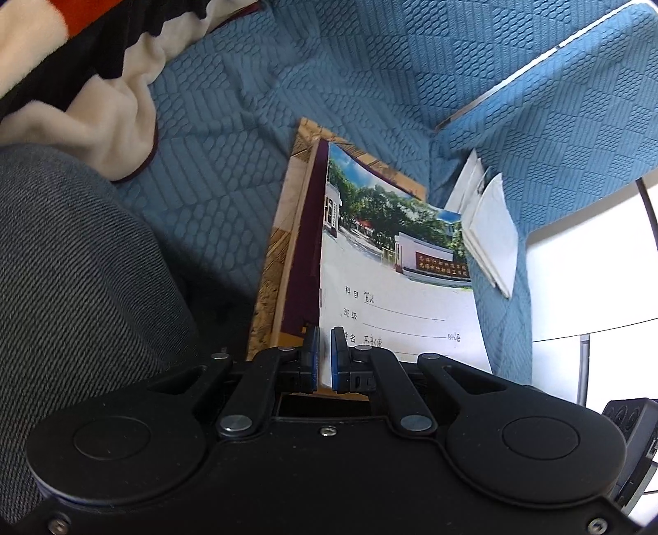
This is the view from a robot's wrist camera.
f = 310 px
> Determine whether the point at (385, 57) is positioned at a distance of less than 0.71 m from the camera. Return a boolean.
true
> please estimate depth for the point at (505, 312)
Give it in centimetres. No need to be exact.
Roughly 47 cm.
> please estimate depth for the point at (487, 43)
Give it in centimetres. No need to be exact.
The camera is 32 cm from the point at (487, 43).
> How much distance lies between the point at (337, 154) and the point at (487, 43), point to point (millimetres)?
About 315 mm.
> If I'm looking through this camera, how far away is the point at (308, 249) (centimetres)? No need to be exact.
23 cm, roughly.
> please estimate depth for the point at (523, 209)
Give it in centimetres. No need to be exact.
56 cm.
